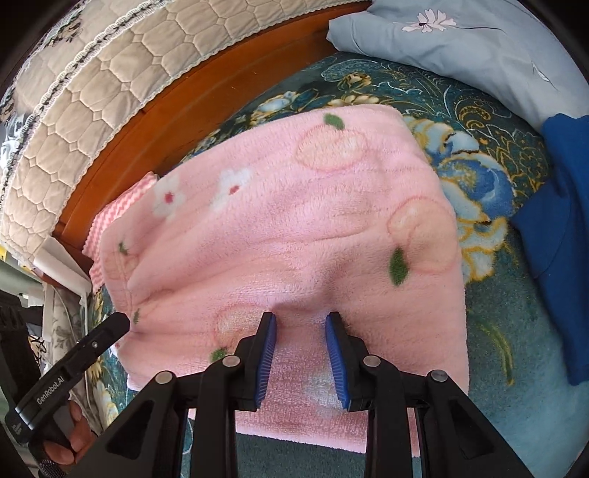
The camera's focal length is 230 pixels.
the surface at 161,193 depth value (meters) = 0.143
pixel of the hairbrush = No hairbrush in this image
pink cloth (x, y) = 295,220
depth to the surface at 411,242 (meters) = 0.097
